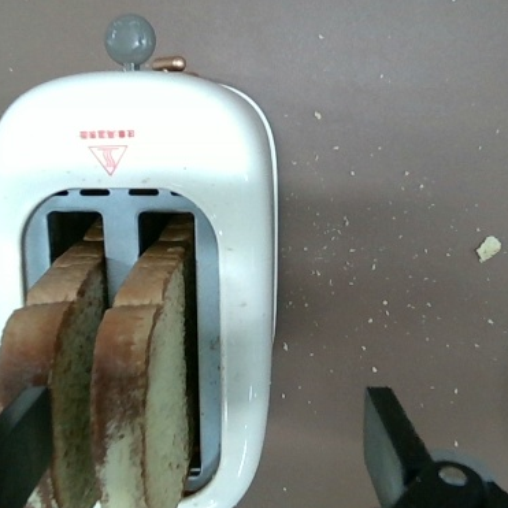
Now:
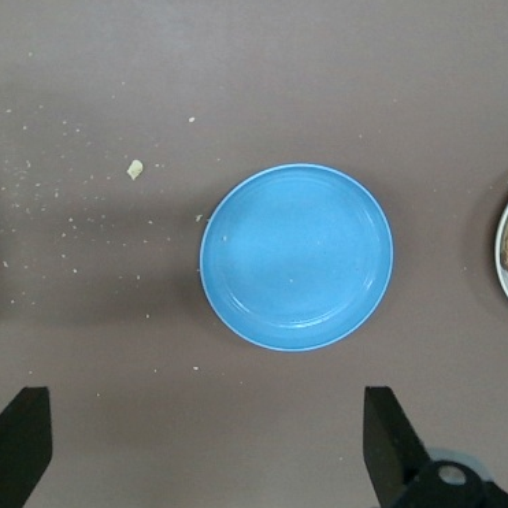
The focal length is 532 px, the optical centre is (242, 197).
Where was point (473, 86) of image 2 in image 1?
out of view
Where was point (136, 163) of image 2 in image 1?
[491, 241]
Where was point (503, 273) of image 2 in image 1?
out of view
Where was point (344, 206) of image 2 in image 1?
out of view
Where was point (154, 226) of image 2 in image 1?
[493, 327]
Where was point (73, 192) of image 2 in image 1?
[396, 266]
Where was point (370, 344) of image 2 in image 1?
out of view
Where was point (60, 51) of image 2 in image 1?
[422, 77]
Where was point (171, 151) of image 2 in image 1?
out of view
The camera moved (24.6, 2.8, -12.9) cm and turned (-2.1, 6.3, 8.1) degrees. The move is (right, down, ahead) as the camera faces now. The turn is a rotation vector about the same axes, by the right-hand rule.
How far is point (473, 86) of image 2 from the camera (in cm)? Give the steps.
In image 1: out of view, so can't triangulate
Depth by eye ≈ 54.5 cm
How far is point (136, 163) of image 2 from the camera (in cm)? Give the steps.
In image 1: (491, 241)
Lens distortion: small
Without the rotation = (491, 241) rotated by (2.1, -6.3, -8.1) degrees = (425, 190)
Disparity in x = 425 - 136 = 289 px
Pixels from centre = 425 - 242 = 183 px
Depth = (focal length * move right - pixels from centre * move ahead) / disparity = (532 * 24.6 - 183 * (-12.9)) / 289 = (13087.2 - (-2360.7)) / 289 = 15447.9 / 289 = 53.5 cm
